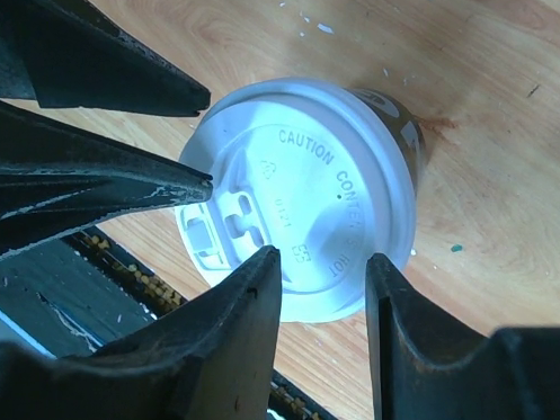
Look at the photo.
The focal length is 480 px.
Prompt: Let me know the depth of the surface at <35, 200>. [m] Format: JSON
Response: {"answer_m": 0.138}

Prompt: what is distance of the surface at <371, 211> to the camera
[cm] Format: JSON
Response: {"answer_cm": 14.5}

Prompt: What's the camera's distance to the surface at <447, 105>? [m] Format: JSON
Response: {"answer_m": 0.225}

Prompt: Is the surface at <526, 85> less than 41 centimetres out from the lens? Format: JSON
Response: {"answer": true}

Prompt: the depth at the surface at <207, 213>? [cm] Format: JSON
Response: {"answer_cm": 17.4}

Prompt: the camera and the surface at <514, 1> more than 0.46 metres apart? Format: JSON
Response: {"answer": false}

